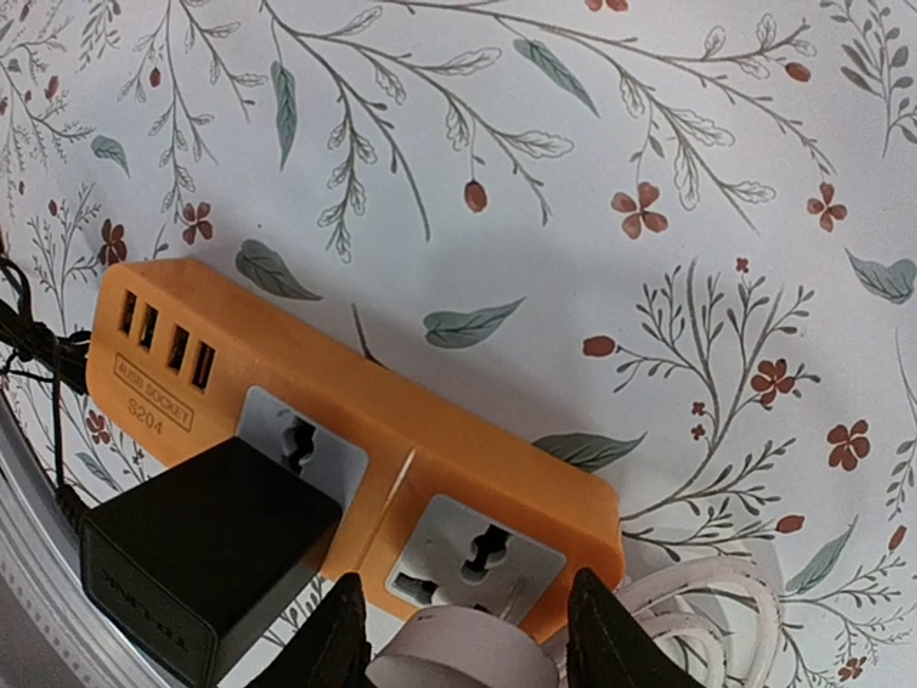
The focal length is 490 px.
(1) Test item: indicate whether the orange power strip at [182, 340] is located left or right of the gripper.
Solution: Left.
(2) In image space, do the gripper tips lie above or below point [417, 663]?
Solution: Above.
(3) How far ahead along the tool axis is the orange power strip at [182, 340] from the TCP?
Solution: ~1.6 inches.
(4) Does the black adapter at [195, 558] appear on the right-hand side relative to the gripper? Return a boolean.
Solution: False
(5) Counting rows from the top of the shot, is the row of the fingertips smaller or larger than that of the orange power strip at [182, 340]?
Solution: Larger.
